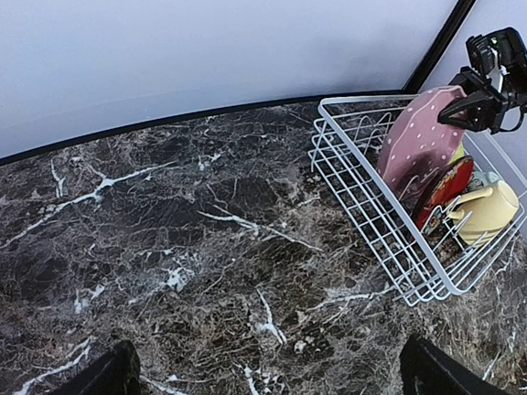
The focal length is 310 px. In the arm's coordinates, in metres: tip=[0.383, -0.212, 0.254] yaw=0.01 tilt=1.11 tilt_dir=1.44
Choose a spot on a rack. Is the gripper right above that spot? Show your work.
Rack: pixel (435, 265)
Spot straight below the gripper: (206, 388)
Offset right in the image ≈ 0.221 m
Offset up in the image ≈ 0.108 m
Image right, in the arm's axes = (cos(yaw), sin(yaw)) = (cos(0.01), sin(0.01)) = (1.000, 0.010)
Image up, in the arm's axes = (-sin(yaw), cos(yaw)) = (-0.010, 1.000)
Move = offset right · image right + offset up · image up = 0.221 · (1.000, 0.010) + 0.108 · (-0.010, 1.000) = (0.220, 0.110) m
Goal = tip + move = (0.383, -0.212) + (0.220, 0.110) = (0.603, -0.102) m
Length of the move = √(0.220² + 0.110²) = 0.246 m
Lined up (within 0.02 m)? 0.246 ≥ 0.02, so no
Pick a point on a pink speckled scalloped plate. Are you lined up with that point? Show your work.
Pink speckled scalloped plate: pixel (421, 145)
Spot straight below the gripper: (206, 388)
Offset right in the image ≈ 0.250 m
Offset up in the image ≈ 0.278 m
Image right, in the arm's axes = (cos(yaw), sin(yaw)) = (cos(0.01), sin(0.01)) = (1.000, 0.010)
Image up, in the arm's axes = (-sin(yaw), cos(yaw)) = (-0.010, 1.000)
Move = offset right · image right + offset up · image up = 0.250 · (1.000, 0.010) + 0.278 · (-0.010, 1.000) = (0.247, 0.281) m
Goal = tip + move = (0.383, -0.212) + (0.247, 0.281) = (0.630, 0.069) m
Length of the move = √(0.247² + 0.281²) = 0.374 m
Lined up (within 0.02 m)? 0.374 ≥ 0.02, so no
